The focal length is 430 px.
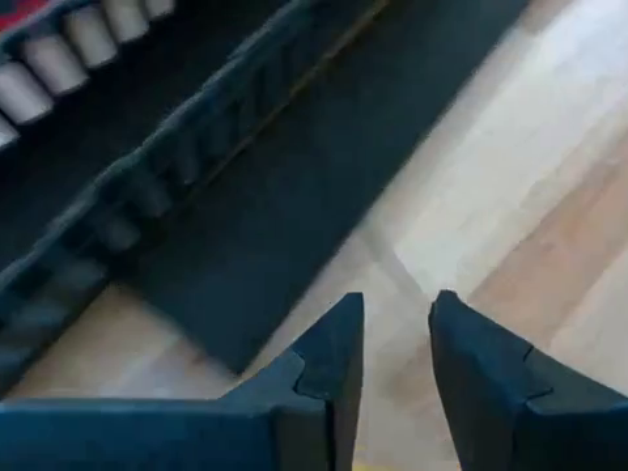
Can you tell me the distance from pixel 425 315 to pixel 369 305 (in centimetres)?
2.0

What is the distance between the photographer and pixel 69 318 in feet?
0.464

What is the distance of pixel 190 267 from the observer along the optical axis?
0.152 meters

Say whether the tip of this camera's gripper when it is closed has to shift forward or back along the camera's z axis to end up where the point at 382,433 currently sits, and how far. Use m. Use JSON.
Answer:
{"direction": "forward", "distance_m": 0.025}

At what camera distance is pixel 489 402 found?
2.62 inches

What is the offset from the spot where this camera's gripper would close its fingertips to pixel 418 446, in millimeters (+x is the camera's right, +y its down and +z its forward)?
(12, 48, 24)

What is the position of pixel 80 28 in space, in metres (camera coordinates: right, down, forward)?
(-0.080, -0.071, 0.153)

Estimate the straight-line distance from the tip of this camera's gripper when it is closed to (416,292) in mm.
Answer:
44

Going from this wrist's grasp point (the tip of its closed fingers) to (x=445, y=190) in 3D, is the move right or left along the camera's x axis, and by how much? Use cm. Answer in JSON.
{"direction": "right", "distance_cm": 3.1}

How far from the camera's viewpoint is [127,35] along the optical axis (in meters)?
0.170

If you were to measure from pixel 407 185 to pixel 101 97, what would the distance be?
124mm

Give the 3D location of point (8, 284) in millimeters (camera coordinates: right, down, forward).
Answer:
(-73, 12, 108)

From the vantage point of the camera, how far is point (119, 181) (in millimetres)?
120

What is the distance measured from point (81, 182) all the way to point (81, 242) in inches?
1.94

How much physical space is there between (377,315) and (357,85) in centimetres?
9.6

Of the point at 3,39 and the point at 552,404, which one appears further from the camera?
the point at 3,39

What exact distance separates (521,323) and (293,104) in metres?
0.122

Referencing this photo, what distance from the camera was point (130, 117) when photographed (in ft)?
0.556

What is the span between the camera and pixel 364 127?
6.65 inches

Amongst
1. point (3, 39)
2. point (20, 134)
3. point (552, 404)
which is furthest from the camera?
point (20, 134)

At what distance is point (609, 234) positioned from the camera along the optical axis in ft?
0.507

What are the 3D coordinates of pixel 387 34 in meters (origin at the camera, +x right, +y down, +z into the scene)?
(0.033, -0.089, 0.185)

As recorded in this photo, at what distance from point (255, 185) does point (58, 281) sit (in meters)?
0.070

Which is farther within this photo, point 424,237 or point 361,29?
point 361,29

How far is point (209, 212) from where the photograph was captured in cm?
15.9

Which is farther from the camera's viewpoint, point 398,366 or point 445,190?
point 445,190

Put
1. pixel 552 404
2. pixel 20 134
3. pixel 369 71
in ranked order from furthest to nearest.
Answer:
pixel 369 71, pixel 20 134, pixel 552 404
